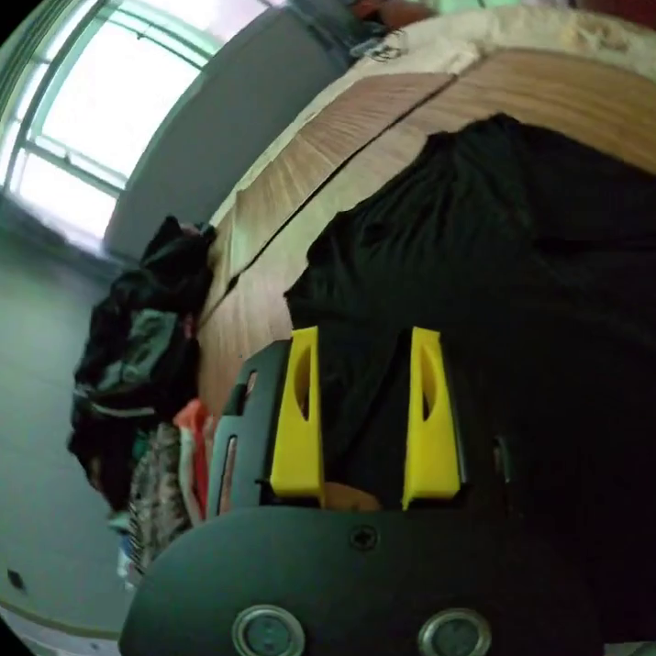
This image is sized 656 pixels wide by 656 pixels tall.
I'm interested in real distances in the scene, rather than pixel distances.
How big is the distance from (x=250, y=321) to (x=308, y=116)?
101.0cm

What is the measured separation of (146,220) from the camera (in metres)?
1.323

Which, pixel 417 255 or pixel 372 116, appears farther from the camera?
pixel 372 116

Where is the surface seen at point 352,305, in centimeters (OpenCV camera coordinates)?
(3.2, -3.0, 33.6)

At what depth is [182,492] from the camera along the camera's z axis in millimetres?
326

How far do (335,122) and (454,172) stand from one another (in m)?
0.612

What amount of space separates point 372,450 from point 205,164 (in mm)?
1571

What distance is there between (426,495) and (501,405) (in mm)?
164

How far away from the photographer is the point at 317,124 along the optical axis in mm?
796

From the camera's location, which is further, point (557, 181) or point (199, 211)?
point (199, 211)

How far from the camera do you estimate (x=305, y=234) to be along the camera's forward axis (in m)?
0.499

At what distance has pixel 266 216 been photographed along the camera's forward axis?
0.697 meters

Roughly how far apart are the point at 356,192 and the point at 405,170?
10.5 cm

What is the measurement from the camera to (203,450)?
0.391m

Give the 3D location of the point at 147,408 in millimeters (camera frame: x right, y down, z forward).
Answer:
(-499, 211, 594)

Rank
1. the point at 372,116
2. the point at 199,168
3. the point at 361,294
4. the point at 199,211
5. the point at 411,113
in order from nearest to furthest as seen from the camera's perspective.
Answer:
1. the point at 361,294
2. the point at 411,113
3. the point at 372,116
4. the point at 199,168
5. the point at 199,211

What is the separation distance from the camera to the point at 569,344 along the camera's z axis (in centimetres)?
14.6

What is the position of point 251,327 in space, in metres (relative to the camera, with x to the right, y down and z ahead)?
(-0.156, -0.003, 0.521)

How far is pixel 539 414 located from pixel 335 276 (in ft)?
1.025

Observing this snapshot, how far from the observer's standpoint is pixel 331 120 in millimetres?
716

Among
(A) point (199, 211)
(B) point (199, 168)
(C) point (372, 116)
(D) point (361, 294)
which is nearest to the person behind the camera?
(D) point (361, 294)

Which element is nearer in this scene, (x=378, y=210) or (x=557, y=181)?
(x=557, y=181)

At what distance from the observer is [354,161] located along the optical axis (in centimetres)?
48.3
